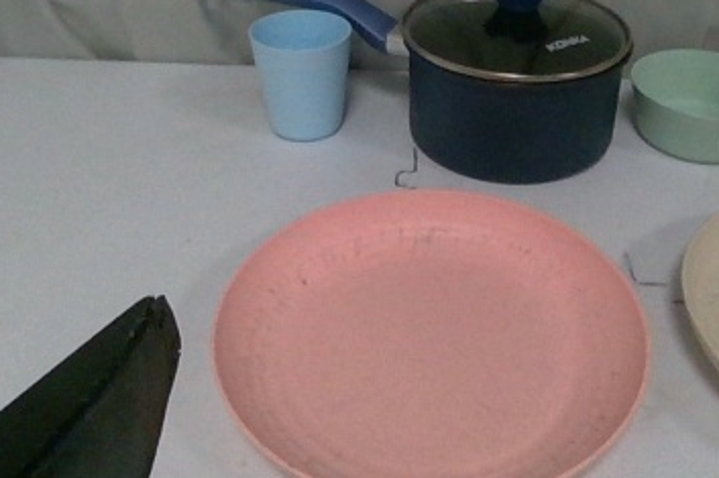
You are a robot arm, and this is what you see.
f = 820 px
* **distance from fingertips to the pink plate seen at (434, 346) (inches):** 13.9
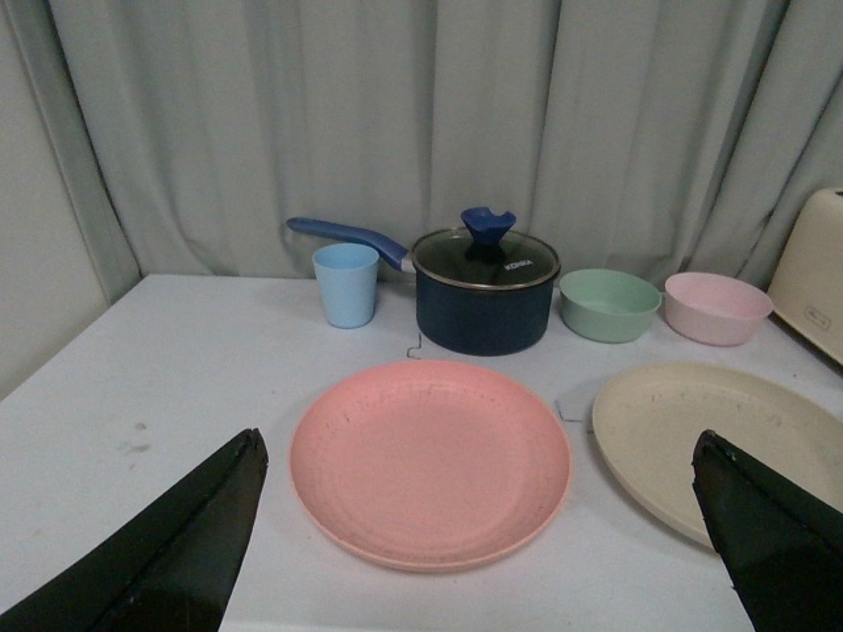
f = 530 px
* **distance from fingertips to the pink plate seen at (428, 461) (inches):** 13.9
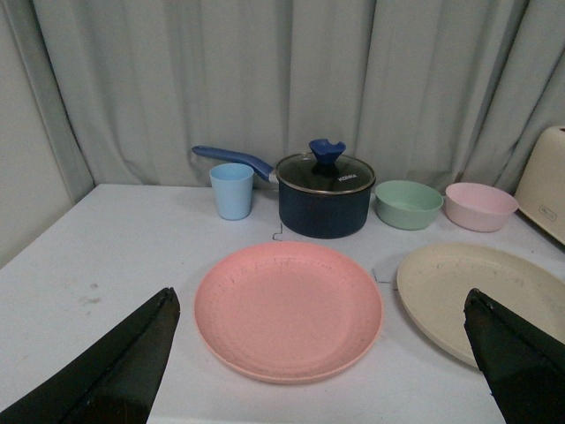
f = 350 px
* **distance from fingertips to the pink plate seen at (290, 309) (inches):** 13.9
